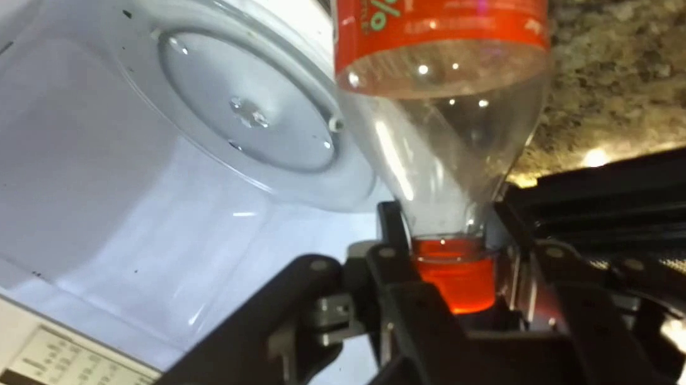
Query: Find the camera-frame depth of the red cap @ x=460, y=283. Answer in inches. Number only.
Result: 5.7
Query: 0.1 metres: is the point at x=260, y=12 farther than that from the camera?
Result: yes
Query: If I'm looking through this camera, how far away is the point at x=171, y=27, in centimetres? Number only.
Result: 34.2
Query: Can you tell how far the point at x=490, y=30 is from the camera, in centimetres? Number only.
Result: 11.9
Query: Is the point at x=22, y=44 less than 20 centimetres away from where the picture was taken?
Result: no
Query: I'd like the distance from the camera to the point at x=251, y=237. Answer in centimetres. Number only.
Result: 57.1
